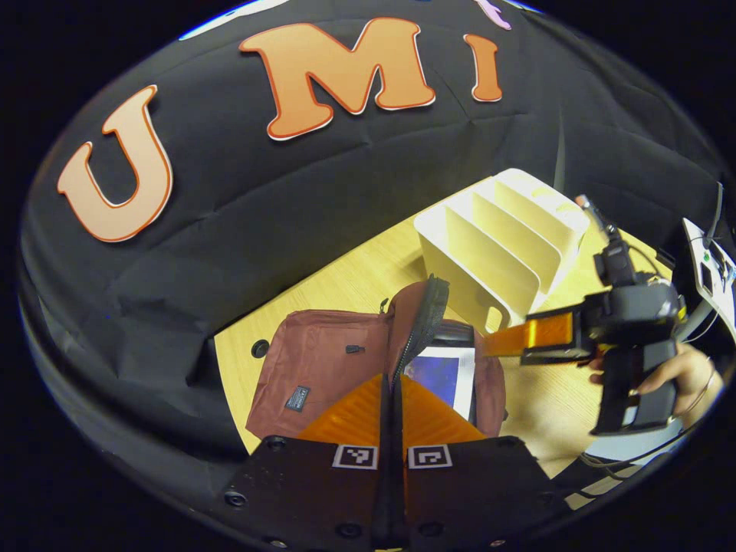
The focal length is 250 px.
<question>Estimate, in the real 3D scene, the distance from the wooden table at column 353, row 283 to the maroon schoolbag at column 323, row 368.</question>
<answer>Going straight from the wooden table at column 353, row 283 to the maroon schoolbag at column 323, row 368 covers 29.3 centimeters.</answer>
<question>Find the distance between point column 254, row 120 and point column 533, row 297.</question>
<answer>Between point column 254, row 120 and point column 533, row 297, the distance is 59.6 centimeters.</answer>
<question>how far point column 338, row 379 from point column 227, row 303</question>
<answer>Straight-line distance, point column 338, row 379 to point column 227, row 303: 39.4 centimeters.</answer>
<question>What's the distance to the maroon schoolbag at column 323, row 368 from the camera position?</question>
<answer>Looking through the camera, the maroon schoolbag at column 323, row 368 is about 38.5 centimeters away.</answer>
